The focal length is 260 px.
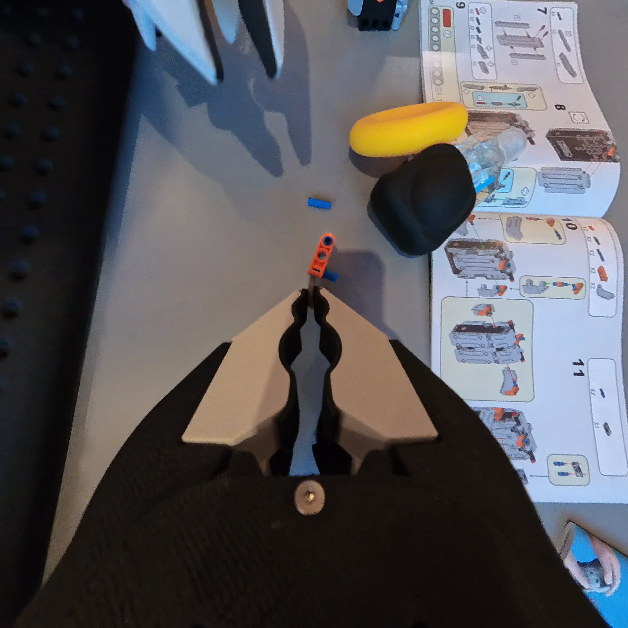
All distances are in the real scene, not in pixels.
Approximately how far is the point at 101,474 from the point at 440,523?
0.632ft

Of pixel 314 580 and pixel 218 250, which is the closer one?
pixel 314 580

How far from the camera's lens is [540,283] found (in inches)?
6.79

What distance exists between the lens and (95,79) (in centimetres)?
17.1

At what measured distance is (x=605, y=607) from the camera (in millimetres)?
148

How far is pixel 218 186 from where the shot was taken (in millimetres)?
183

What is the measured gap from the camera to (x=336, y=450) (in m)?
0.161

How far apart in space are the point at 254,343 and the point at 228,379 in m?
0.018

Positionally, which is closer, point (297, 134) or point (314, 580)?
point (314, 580)

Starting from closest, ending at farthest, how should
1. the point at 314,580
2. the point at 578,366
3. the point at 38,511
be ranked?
the point at 314,580 < the point at 38,511 < the point at 578,366

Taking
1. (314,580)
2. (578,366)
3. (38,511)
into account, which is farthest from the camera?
(578,366)

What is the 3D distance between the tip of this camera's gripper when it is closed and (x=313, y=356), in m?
0.044

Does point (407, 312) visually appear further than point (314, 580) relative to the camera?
Yes

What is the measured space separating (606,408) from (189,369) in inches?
10.45

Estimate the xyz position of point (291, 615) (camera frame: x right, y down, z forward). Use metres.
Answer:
(-0.003, 0.043, 0.038)

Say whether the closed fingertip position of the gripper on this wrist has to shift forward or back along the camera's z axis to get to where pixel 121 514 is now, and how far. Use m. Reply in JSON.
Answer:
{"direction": "back", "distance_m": 0.102}

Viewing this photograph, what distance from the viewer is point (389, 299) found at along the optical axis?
6.92 inches

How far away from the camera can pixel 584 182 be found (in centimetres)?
17.6

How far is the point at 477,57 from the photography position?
20.1 cm

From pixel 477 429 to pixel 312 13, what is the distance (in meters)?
0.299

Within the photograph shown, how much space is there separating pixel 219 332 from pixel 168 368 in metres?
0.038

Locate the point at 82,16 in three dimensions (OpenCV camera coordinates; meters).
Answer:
(-0.152, -0.196, 0.173)

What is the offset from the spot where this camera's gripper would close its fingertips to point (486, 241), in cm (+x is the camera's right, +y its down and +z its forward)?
(11.7, -3.5, 2.2)

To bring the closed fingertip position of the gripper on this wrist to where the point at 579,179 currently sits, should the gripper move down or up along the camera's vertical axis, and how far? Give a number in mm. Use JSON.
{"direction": "up", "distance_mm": 77}

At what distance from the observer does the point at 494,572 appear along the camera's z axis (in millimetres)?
41

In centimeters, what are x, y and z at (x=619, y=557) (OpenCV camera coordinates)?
(17.6, 14.0, 15.2)

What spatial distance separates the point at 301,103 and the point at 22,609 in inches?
13.59
